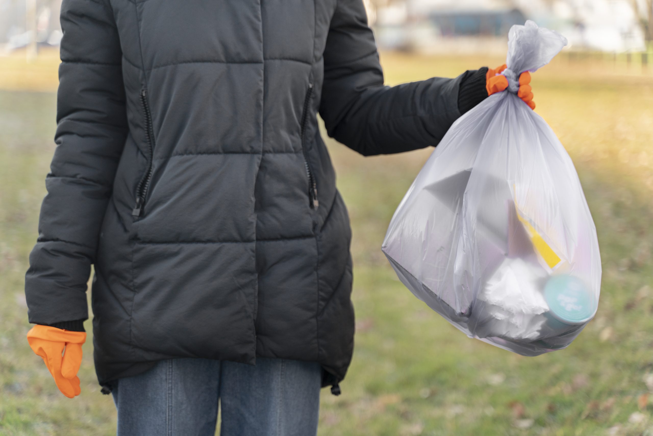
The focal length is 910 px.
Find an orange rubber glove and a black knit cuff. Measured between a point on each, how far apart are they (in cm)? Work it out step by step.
Orange rubber glove: pixel (57, 355), depth ≈ 167.4 cm
Black knit cuff: pixel (472, 89), depth ≈ 172.2 cm
Offset in the image plane ≈ 91.7 cm
Depth offset = 172.2 - 167.4 = 4.8 cm
Distance = √(offset in the image plane² + depth offset²) = √(91.7² + 4.8²) = 91.8 cm
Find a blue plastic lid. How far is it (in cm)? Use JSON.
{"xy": [569, 299], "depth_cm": 154.3}
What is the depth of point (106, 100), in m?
1.691
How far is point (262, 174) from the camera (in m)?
1.661
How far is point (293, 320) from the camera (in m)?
1.698
